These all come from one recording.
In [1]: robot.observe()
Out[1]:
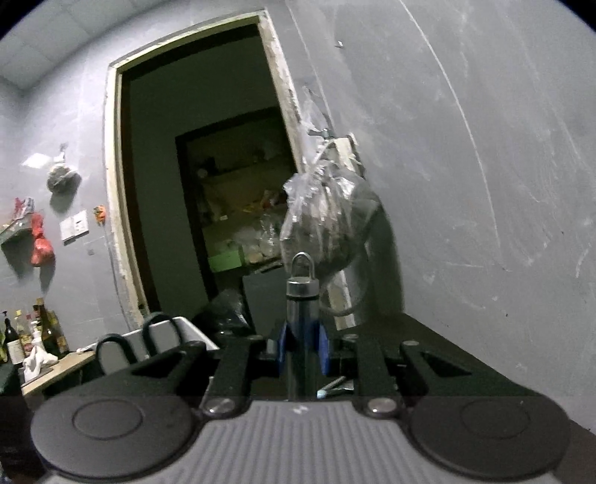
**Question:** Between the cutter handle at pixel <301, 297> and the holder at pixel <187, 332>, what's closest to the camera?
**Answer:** the cutter handle

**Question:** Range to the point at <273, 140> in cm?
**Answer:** 209.6 centimetres

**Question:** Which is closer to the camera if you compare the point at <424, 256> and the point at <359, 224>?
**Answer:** the point at <424, 256>

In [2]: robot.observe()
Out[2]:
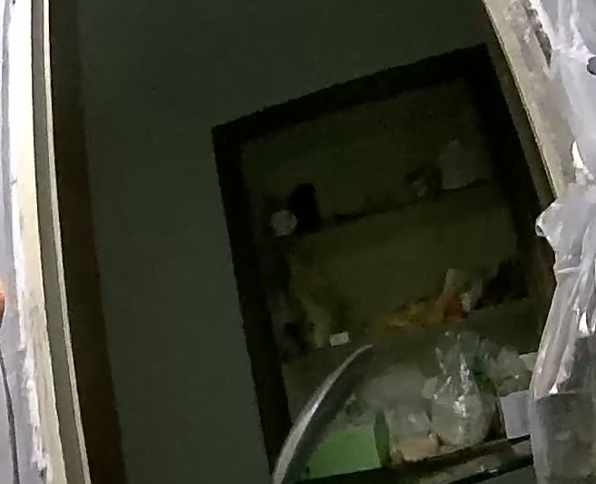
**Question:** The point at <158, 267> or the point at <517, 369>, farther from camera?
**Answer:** the point at <158, 267>

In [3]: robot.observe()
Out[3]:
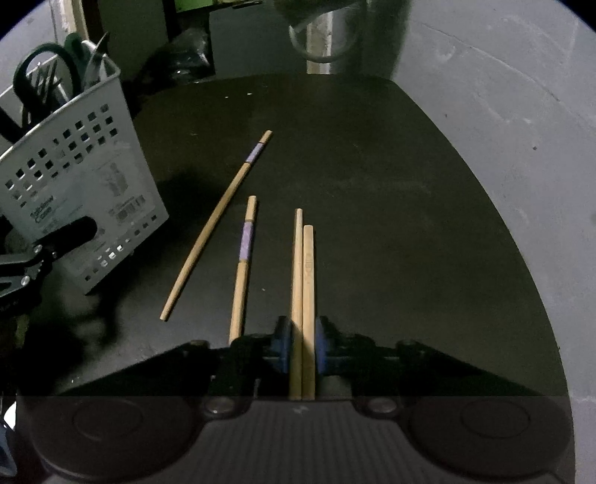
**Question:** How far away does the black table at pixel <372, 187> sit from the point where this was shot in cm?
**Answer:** 25.2 centimetres

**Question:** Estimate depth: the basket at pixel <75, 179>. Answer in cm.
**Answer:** 12.9 centimetres

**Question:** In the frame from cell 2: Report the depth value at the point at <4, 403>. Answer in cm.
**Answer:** 84.5 centimetres

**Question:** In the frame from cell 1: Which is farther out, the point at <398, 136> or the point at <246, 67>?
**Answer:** the point at <246, 67>

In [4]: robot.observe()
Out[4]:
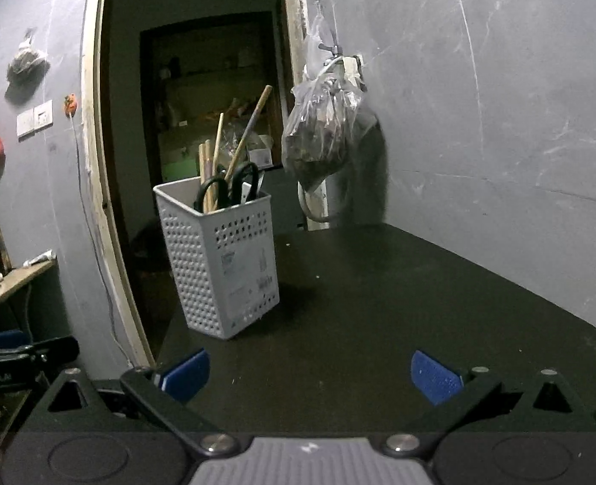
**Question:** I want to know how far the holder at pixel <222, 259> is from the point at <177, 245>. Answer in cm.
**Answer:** 5.5 centimetres

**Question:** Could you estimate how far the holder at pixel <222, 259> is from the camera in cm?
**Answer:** 31.8 centimetres

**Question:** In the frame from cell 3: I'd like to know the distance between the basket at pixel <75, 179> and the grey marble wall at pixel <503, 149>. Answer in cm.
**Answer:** 37.4 centimetres

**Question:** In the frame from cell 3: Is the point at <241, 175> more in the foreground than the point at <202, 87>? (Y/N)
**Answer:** Y

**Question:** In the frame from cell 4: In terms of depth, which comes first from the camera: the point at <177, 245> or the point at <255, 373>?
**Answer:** the point at <255, 373>

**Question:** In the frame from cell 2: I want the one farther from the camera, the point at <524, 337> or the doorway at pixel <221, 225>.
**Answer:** the doorway at pixel <221, 225>

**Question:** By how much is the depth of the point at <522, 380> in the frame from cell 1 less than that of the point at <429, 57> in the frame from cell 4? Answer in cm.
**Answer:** 26.5 centimetres

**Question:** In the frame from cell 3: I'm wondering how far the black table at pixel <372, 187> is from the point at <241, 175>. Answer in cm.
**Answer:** 12.7 centimetres

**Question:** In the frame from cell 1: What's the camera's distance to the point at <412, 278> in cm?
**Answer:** 54.5 centimetres

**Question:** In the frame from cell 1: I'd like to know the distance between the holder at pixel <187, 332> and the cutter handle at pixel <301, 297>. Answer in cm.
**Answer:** 21.6 centimetres

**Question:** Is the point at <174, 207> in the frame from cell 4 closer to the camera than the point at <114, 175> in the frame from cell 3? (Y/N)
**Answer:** N

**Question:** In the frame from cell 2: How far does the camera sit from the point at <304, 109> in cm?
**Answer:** 219.8 centimetres

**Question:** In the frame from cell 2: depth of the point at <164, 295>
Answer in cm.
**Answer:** 208.5 centimetres

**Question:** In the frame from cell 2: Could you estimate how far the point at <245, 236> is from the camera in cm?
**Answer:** 213.6 centimetres

